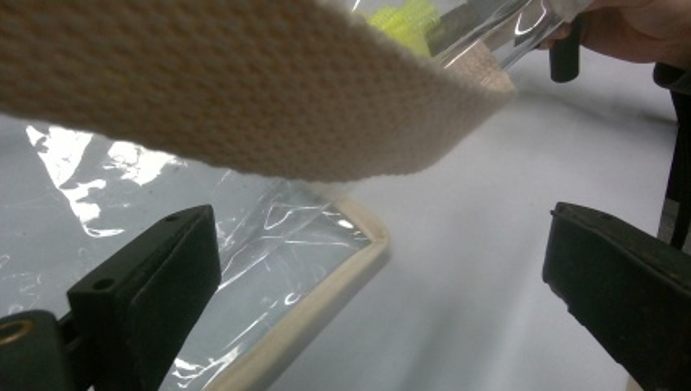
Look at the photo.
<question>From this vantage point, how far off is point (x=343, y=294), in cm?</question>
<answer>15.7</answer>
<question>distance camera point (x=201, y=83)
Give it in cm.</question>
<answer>3.7</answer>
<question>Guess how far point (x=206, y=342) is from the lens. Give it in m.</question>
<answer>0.137</answer>
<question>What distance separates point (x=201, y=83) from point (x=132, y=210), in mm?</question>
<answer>170</answer>
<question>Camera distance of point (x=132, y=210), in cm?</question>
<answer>17.8</answer>
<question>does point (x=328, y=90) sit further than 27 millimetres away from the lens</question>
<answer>yes</answer>
